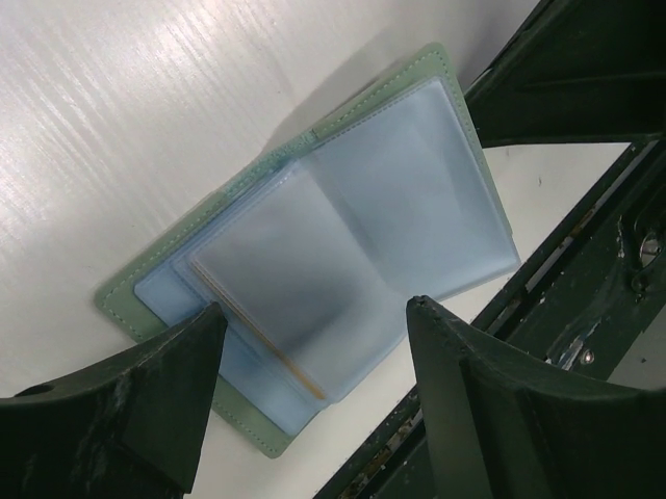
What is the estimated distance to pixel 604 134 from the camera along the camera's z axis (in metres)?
0.157

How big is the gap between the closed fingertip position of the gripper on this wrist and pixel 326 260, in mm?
24

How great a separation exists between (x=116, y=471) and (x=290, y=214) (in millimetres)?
101

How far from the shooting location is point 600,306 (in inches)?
11.94

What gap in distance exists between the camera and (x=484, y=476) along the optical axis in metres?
0.079

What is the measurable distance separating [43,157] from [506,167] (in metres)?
0.212

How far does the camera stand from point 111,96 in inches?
5.09

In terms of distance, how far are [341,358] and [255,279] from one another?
0.177ft

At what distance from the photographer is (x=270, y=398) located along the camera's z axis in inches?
6.73

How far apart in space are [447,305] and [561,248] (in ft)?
0.375

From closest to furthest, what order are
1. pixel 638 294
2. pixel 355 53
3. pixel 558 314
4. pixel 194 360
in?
pixel 194 360, pixel 355 53, pixel 558 314, pixel 638 294

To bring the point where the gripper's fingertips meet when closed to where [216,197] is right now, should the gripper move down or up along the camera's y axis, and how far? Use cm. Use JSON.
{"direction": "up", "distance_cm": 4.0}

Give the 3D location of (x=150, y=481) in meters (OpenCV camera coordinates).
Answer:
(-0.041, 0.050, 0.089)

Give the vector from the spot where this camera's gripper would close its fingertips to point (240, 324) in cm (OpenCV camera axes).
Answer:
(-3.1, 0.9, 1.0)

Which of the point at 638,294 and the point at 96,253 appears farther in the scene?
the point at 638,294

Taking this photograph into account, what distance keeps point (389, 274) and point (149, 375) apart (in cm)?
11.4

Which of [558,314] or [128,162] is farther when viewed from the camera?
[558,314]

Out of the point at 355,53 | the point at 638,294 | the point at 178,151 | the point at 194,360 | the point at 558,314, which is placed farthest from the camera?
the point at 638,294

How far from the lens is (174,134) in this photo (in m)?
0.140

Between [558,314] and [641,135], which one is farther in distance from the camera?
[558,314]

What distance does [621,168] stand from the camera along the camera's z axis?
29.3 cm

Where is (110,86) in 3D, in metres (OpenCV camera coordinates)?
(-0.072, -0.054, 0.129)

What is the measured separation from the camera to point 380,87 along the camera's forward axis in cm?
15.6

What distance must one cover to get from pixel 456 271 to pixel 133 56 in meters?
0.152

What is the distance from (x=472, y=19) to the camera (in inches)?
7.69

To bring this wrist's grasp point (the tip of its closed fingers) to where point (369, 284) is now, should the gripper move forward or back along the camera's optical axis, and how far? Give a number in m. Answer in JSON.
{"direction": "forward", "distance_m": 0.028}

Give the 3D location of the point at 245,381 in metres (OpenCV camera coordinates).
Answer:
(-0.037, 0.051, 0.165)
